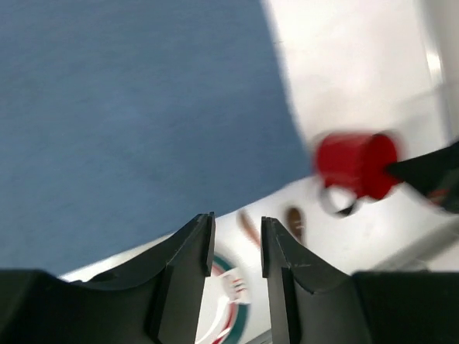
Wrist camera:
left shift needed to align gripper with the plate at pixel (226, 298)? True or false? True
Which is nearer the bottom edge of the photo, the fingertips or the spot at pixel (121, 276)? The spot at pixel (121, 276)
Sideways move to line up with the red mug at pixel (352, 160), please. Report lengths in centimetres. 13.5 centimetres right
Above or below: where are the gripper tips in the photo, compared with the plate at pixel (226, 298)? Above
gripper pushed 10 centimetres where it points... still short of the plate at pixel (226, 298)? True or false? False
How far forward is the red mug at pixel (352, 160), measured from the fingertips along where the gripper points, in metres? About 0.188 metres
